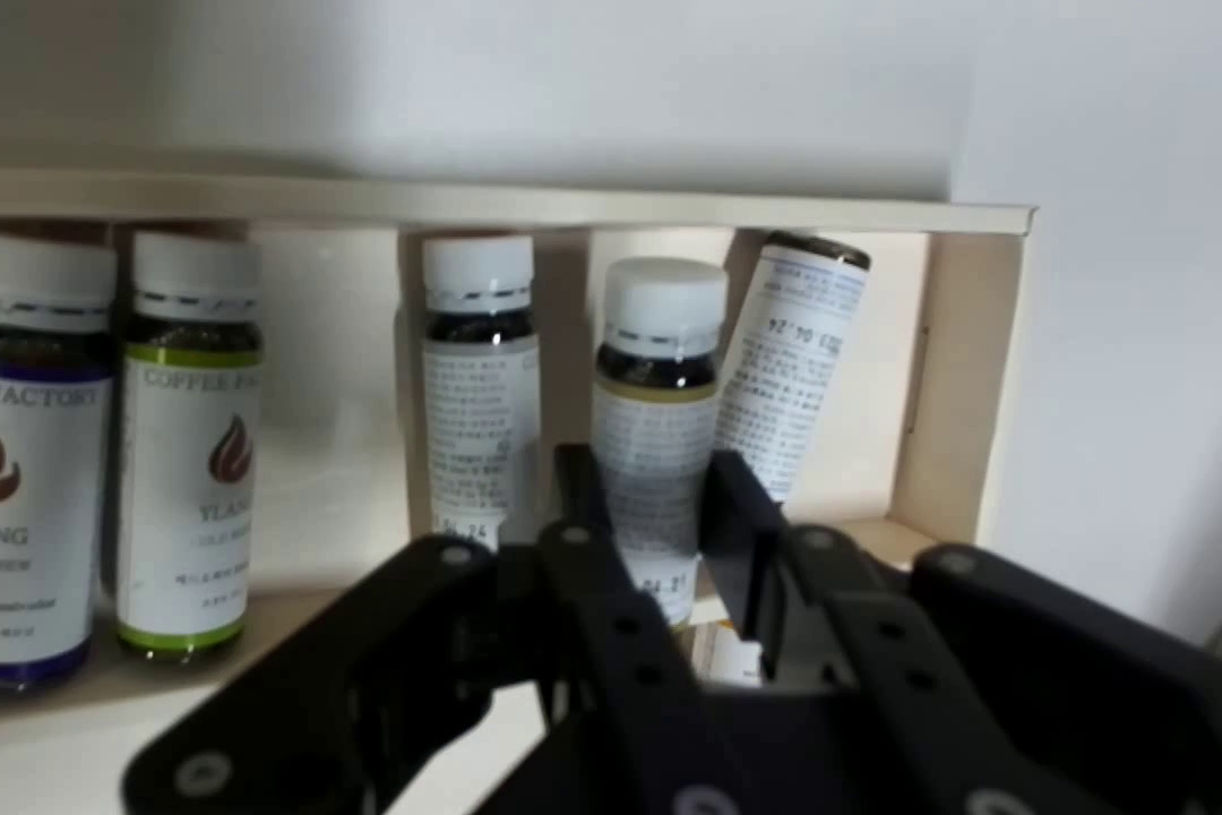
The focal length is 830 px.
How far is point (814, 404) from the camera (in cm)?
19.0
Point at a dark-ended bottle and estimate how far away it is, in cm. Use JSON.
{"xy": [37, 349], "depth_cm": 13.3}
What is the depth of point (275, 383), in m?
0.169
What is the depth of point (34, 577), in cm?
14.2
